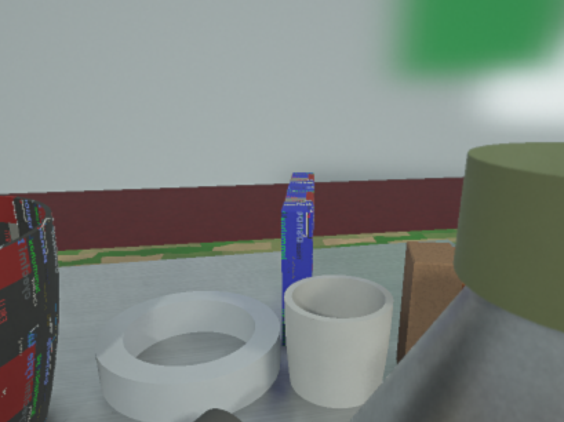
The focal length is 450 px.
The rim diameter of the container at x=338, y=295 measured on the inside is 5.0 centimeters.
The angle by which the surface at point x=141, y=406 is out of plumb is 0 degrees.
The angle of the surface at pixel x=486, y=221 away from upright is 0 degrees.
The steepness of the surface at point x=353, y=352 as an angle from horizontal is 88 degrees.
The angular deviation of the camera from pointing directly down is 75 degrees.
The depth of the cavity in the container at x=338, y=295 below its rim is 4.7 centimeters.
